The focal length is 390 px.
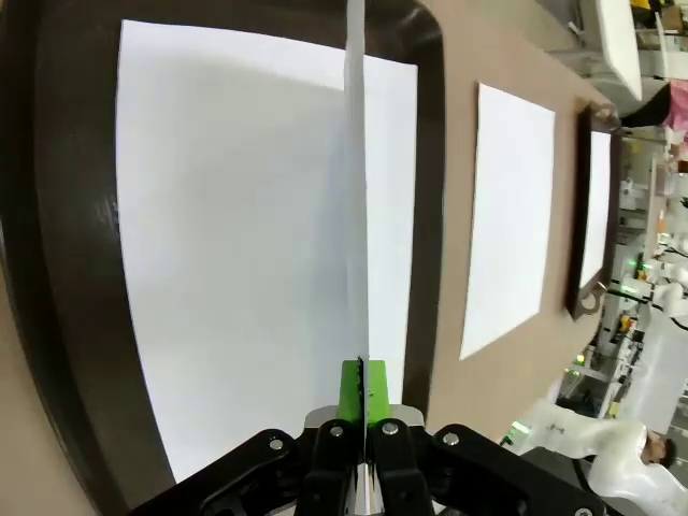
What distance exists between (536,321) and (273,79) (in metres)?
0.524

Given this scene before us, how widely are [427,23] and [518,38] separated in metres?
0.216

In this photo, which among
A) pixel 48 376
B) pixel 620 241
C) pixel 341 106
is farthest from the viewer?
pixel 620 241

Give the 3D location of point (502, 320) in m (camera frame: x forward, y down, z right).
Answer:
(0.464, 0.076, 0.204)

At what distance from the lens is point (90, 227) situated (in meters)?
0.166

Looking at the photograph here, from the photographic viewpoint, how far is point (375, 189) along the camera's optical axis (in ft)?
0.906

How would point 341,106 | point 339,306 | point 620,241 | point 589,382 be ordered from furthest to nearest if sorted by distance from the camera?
point 589,382 → point 620,241 → point 339,306 → point 341,106

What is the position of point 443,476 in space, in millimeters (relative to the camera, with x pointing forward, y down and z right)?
(93, 59, 28)

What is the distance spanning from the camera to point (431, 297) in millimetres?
315

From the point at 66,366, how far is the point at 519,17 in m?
2.724

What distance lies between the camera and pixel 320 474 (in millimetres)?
83

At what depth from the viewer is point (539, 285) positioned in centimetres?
52.6

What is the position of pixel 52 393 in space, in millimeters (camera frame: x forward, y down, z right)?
(161, 72, -158)

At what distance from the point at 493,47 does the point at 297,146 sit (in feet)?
0.902

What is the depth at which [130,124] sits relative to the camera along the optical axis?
0.540 feet

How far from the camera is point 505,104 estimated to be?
1.245 feet

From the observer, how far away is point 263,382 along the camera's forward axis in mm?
248

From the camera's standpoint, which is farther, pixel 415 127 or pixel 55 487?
pixel 415 127

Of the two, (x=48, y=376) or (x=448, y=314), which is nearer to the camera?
(x=48, y=376)

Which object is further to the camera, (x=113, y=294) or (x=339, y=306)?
(x=339, y=306)

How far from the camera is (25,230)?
14.3cm

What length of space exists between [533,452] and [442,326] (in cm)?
79.4

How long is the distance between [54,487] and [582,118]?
2.552 ft
